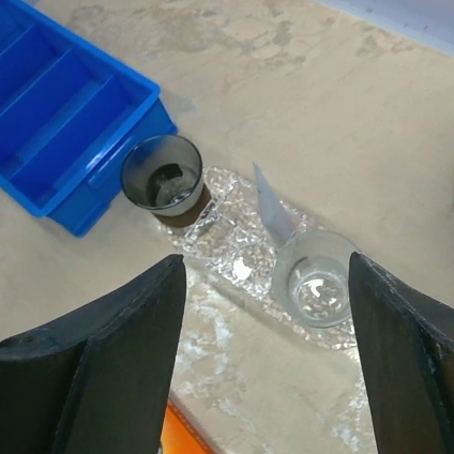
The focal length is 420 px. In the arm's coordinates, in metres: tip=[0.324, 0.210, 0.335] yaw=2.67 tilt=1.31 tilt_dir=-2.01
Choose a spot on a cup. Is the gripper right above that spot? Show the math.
Cup: at (162, 178)
Spot straight below the gripper: (304, 358)
Offset right in the image ≈ -0.148 m
Offset up in the image ≈ 0.185 m
Image right, in the arm's axes = (cos(yaw), sin(yaw)) = (cos(2.67), sin(2.67)) = (-0.891, 0.454)
Image up, in the arm's axes = (-sin(yaw), cos(yaw)) = (-0.454, -0.891)
Move = offset right × image right + offset up × image up = -0.148 × (-0.891, 0.454) + 0.185 × (-0.454, -0.891) = (0.048, -0.232) m
Target = tip + move = (0.324, 0.210) + (0.048, -0.232) = (0.372, -0.022) m
Distance to move = √(0.048² + (-0.232)²) = 0.237 m
Lined up (within 0.02 m)? 0.237 ≥ 0.02, so no
